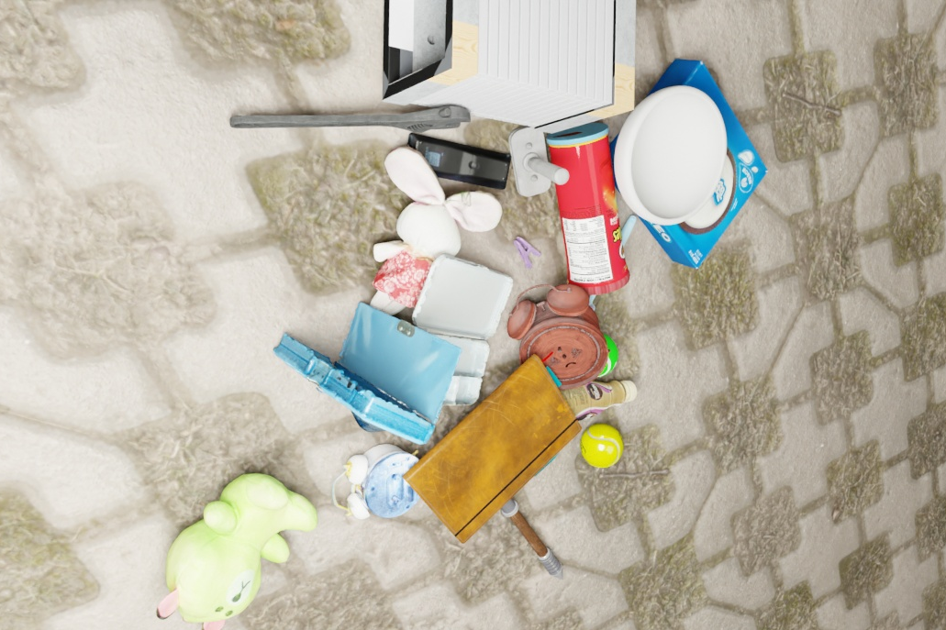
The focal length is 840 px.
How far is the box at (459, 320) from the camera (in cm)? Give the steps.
Edges: (487, 267), (445, 403)
Real size ≈ 17.7 cm
Size in the image = √((487 − 445)² + (403 − 267)²) = 142 px
Distance from the camera = focal length × real size ÷ size in the image = 840 × 17.7 ÷ 142 = 104.7 cm
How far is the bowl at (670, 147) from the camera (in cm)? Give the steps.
Edges: (670, 86), (670, 225)
Real size ≈ 18.2 cm
Size in the image = 225 − 86 = 139 px
Distance from the camera = focal length × real size ÷ size in the image = 840 × 18.2 ÷ 139 = 110.0 cm
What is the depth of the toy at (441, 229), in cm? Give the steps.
Edges: (399, 146), (399, 313)
Real size ≈ 19.9 cm
Size in the image = 313 − 146 = 167 px
Distance from the camera = focal length × real size ÷ size in the image = 840 × 19.9 ÷ 167 = 100.1 cm
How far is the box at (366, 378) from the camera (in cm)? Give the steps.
Edges: (282, 334), (442, 408)
Real size ≈ 19.1 cm
Size in the image = √((442 − 282)² + (408 − 334)²) = 176 px
Distance from the camera = focal length × real size ÷ size in the image = 840 × 19.1 ÷ 176 = 91.2 cm
